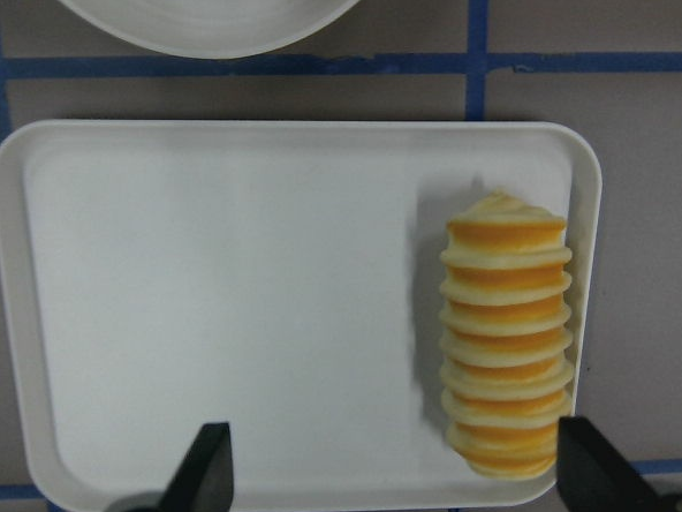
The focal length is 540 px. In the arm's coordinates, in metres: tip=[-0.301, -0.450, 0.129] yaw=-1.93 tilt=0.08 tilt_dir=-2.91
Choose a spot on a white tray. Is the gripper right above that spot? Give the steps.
White tray: pixel (240, 272)
Where the gripper would land: (363, 301)
Offset right in the image ≈ -0.066 m
Offset up in the image ≈ 0.018 m
Image right, in the arm's axes = (cos(yaw), sin(yaw)) = (cos(-1.93), sin(-1.93)) = (-0.352, -0.936)
Image up, in the arm's axes = (-sin(yaw), cos(yaw)) = (0.936, -0.352)
Move = offset right · image right + offset up · image up = -0.066 · (-0.352, -0.936) + 0.018 · (0.936, -0.352) = (0.040, 0.055) m
New position = tip + move = (-0.301, -0.450) + (0.040, 0.055) = (-0.261, -0.395) m
Distance to move = √(0.040² + 0.055²) = 0.068 m
Lined up (within 0.02 m)? 0.068 ≥ 0.02, so no
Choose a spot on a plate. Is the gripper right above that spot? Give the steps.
Plate: pixel (196, 8)
Where the gripper would land: (363, 301)
Offset right in the image ≈ -0.077 m
Offset up in the image ≈ 0.149 m
Image right, in the arm's axes = (cos(yaw), sin(yaw)) = (cos(-1.93), sin(-1.93)) = (-0.352, -0.936)
Image up, in the arm's axes = (-sin(yaw), cos(yaw)) = (0.936, -0.352)
Move = offset right · image right + offset up · image up = -0.077 · (-0.352, -0.936) + 0.149 · (0.936, -0.352) = (0.167, 0.020) m
New position = tip + move = (-0.301, -0.450) + (0.167, 0.020) = (-0.134, -0.430) m
Distance to move = √(0.167² + 0.020²) = 0.168 m
Lined up (within 0.02 m)? 0.168 ≥ 0.02, so no
